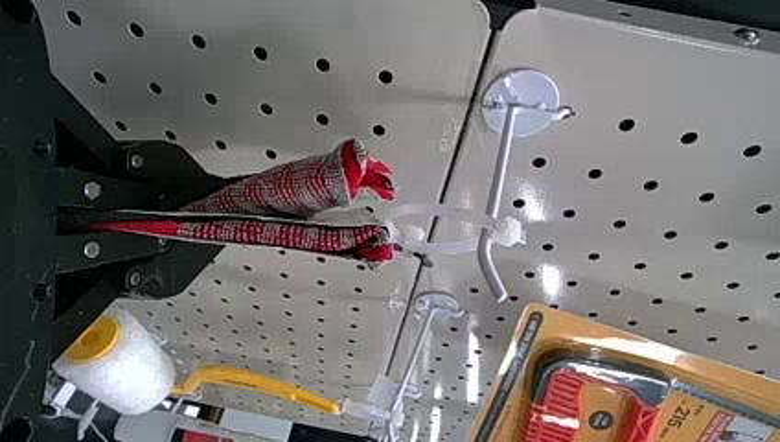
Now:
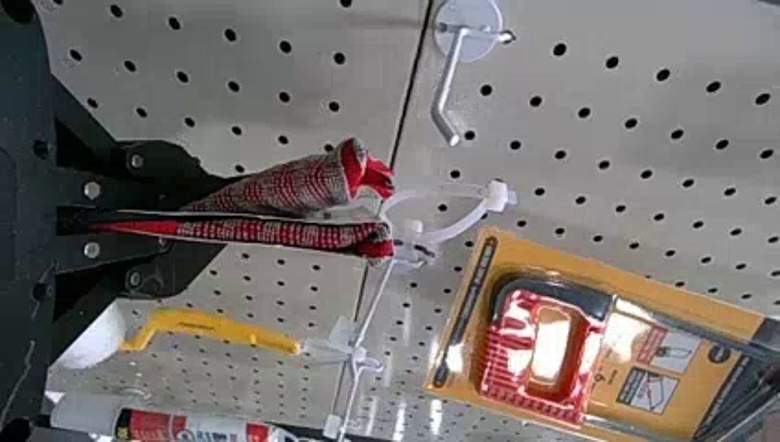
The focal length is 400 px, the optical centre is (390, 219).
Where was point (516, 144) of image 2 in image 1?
[570, 212]
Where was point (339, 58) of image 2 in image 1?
[379, 130]
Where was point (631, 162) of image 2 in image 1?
[704, 234]
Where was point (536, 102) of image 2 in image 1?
[595, 174]
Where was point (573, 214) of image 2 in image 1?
[630, 278]
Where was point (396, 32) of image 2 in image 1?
[440, 107]
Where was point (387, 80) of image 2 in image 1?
[429, 151]
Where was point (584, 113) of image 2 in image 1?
[650, 186]
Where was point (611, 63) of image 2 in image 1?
[688, 139]
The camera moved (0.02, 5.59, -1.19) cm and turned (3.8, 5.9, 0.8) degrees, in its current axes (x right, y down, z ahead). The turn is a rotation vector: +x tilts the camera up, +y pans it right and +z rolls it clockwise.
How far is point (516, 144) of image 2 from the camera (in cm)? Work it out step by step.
Same point in image 1: (570, 212)
Lens distortion: small
Without the rotation = (570, 212) rotated by (-3.8, -5.9, -0.8) degrees = (523, 236)
Shift in y = 236 − 144 = 92 px
Pixels from centre = 236 − 219 = 17 px
Depth = (focal length × move down − pixels from centre × move ahead) / shift = (400 × 5.59 − 17 × (-1.19)) / 92 = (2236 − (-20.23)) / 92 = 2256.23 / 92 = 24.5 cm
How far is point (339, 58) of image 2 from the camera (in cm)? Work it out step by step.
Same point in image 1: (379, 130)
Lens distortion: small
Without the rotation = (379, 130) rotated by (-3.8, -5.9, -0.8) degrees = (337, 157)
Shift in y = 157 − 58 = 99 px
Pixels from centre = 157 − 219 = -62 px
Depth = (focal length × move down − pixels from centre × move ahead) / shift = (400 × 5.59 − (-62) × (-1.19)) / 99 = (2236 − 73.78) / 99 = 2162.22 / 99 = 21.8 cm
